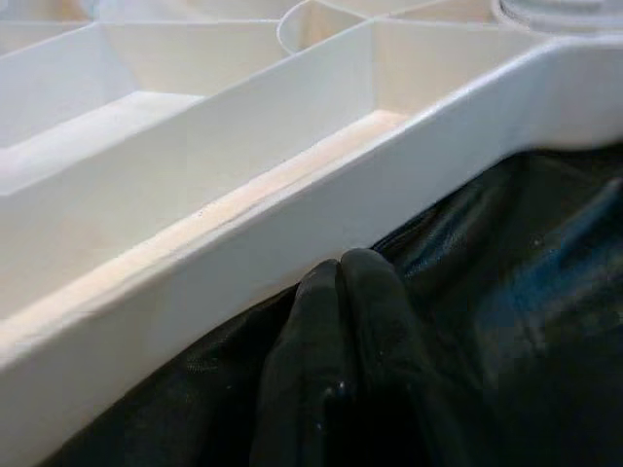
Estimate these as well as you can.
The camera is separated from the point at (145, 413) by 0.076 m.
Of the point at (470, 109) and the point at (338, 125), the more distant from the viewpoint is the point at (338, 125).
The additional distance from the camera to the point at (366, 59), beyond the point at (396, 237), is 0.037 m.
